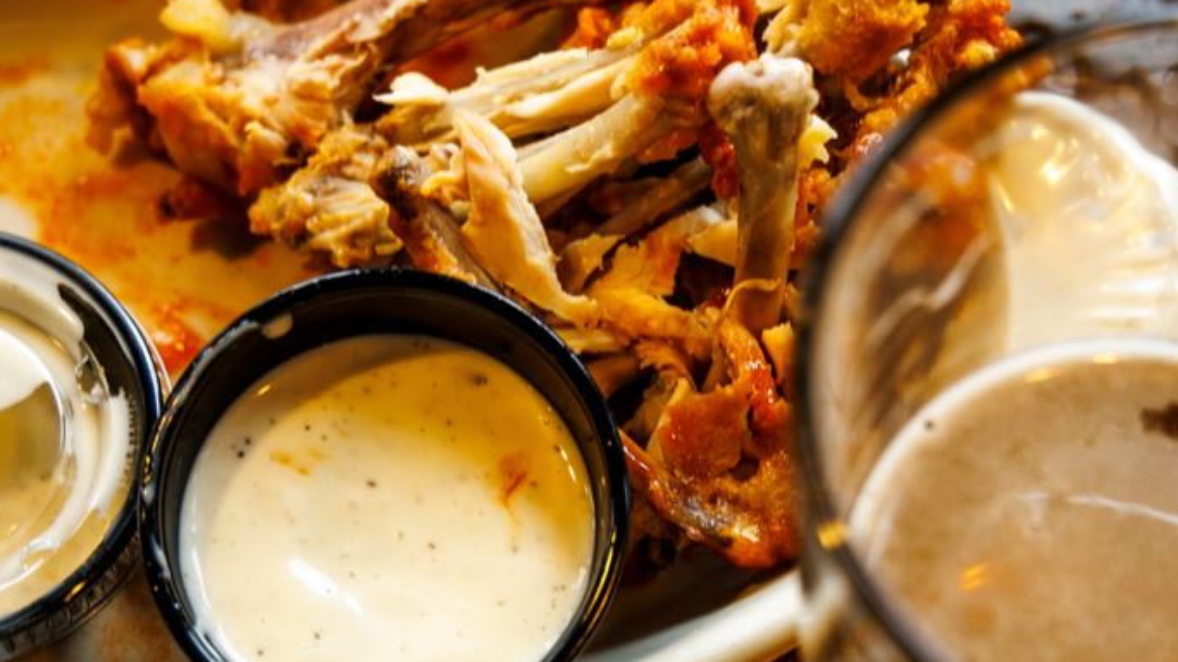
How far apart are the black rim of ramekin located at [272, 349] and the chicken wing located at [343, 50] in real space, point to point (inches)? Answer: approximately 1.8 inches
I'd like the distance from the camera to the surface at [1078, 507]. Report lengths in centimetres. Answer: approximately 27.1 centimetres
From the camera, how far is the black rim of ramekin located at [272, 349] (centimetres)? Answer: approximately 34.1 centimetres
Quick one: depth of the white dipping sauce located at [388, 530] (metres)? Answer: approximately 0.334 metres
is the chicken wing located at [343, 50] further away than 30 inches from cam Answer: no
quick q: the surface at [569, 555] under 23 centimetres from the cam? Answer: no
